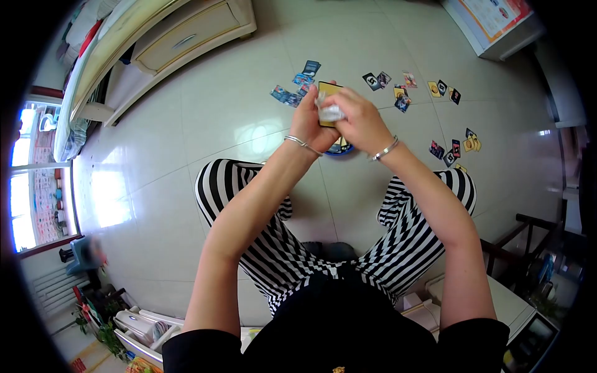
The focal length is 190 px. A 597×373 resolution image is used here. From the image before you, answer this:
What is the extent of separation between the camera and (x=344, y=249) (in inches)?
26.06

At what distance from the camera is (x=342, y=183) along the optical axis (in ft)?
2.403

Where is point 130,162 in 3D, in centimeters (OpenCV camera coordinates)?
(-108.9, -18.1, 81.0)

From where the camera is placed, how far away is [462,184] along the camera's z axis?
271mm

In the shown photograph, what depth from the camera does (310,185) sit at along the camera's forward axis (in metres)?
0.738

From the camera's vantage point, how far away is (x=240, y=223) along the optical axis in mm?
268

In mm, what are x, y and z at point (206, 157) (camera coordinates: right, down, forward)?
(-450, -157, 791)

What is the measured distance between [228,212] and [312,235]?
0.523 meters

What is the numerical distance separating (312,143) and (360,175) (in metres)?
0.486

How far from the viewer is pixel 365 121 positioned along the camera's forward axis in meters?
0.240

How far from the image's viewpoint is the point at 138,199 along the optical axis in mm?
824

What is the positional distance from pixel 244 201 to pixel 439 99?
0.936m

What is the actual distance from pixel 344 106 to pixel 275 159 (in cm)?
12.8

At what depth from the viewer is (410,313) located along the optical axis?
21.31 inches

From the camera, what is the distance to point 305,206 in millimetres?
744

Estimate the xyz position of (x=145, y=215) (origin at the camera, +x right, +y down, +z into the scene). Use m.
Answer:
(-0.948, 0.144, 0.837)

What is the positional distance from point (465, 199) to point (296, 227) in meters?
0.604

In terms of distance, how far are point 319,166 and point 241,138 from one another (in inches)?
13.86

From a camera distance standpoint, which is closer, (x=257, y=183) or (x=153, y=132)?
(x=257, y=183)
